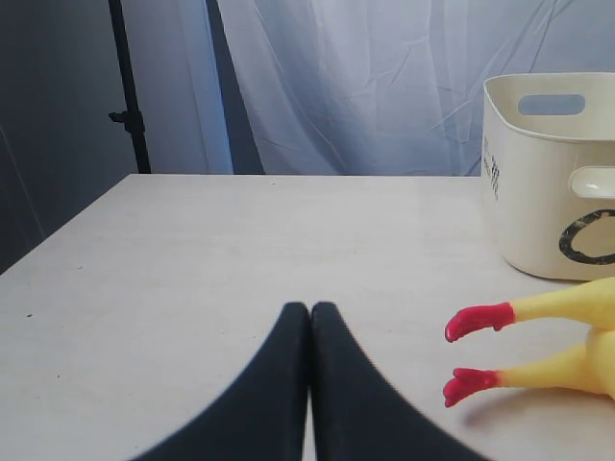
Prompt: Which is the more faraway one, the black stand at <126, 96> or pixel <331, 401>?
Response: the black stand at <126, 96>

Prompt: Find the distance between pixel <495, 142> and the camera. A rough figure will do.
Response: 478 mm

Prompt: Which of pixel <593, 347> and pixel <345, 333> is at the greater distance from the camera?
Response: pixel <593, 347>

